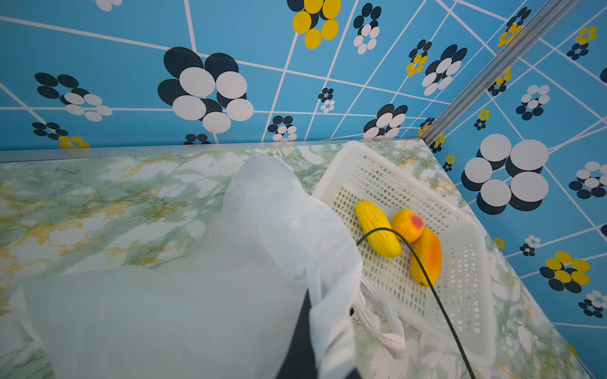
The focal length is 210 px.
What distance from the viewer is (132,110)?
37.3cm

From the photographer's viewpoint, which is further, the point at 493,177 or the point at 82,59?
the point at 493,177

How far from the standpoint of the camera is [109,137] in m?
0.40

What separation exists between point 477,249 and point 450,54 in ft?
1.43

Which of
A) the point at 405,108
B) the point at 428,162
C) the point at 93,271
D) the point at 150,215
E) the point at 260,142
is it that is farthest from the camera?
the point at 428,162

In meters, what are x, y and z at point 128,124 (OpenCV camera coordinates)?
(-0.347, -0.088, 0.390)

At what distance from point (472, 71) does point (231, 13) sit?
65.0 cm

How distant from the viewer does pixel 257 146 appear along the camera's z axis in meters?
0.51

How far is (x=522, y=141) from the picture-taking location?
1.916ft

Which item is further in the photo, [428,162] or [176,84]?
[428,162]

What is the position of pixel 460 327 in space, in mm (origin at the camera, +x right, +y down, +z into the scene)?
(248, 246, 368)

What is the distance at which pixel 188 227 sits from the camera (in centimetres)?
36.3

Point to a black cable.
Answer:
(440, 304)

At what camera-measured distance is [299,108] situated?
0.50 metres

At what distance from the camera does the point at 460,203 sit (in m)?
0.65

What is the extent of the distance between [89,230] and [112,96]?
0.653 feet

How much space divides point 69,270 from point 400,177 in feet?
1.87

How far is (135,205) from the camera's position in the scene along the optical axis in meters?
0.35
